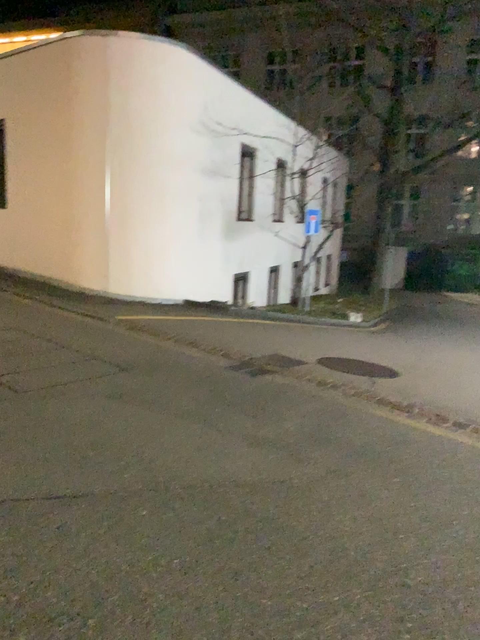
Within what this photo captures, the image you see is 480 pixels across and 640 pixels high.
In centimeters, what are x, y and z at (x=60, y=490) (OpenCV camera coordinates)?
(-102, 101, 302)

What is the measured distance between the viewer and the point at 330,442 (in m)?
4.07

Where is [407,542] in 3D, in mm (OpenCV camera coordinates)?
(903, 1230, 2848)

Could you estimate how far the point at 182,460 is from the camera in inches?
140

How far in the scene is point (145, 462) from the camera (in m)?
3.46

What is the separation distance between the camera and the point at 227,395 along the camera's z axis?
4.93 m

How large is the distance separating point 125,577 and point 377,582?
1168 millimetres

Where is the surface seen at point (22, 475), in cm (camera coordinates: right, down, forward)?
(-128, 96, 313)

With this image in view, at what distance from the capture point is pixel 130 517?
282cm

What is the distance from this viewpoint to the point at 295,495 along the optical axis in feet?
10.6

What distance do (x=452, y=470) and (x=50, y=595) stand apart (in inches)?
110

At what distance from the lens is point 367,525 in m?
2.97

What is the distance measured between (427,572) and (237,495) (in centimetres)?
111

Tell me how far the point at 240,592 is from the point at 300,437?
186cm

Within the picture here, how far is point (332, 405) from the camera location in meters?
4.92

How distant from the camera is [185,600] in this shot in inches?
88.7
